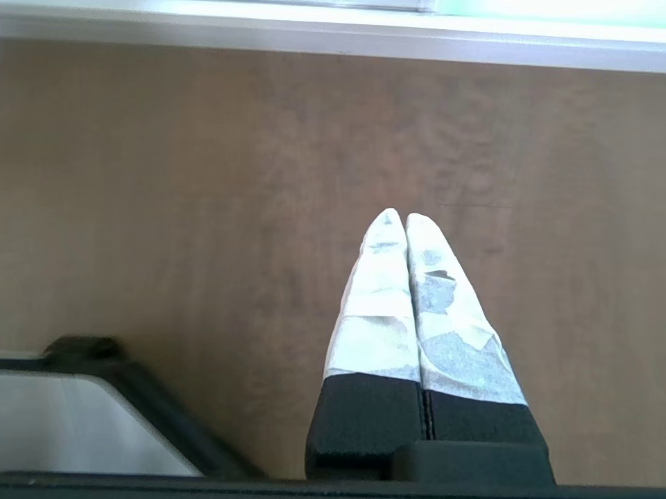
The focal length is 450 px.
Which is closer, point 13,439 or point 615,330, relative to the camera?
point 13,439

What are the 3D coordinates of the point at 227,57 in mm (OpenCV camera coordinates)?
(-156, -290, 679)

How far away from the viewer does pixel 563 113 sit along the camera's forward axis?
2.128 ft

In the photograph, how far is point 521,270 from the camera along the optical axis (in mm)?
637

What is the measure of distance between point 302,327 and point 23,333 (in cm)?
40.0

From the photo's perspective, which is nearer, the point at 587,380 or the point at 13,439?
the point at 13,439

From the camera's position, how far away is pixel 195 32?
0.651 m

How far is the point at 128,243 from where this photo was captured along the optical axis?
665 mm

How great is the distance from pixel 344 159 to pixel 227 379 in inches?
14.25

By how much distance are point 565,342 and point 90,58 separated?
2.703 ft

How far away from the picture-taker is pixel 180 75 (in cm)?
68.1

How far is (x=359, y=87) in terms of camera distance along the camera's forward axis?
0.667 meters

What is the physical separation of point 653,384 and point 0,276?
96.8 centimetres

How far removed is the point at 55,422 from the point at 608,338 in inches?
26.91

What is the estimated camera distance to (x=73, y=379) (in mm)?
395

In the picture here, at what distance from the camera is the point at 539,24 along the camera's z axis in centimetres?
58.2

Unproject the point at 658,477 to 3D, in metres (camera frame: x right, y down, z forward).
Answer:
(0.471, 0.331, 0.606)

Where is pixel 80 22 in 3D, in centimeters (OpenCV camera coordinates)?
(-35.5, -32.2, 64.9)

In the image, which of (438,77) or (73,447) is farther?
(438,77)

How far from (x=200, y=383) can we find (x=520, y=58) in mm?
670

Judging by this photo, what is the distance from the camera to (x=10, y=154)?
0.682m
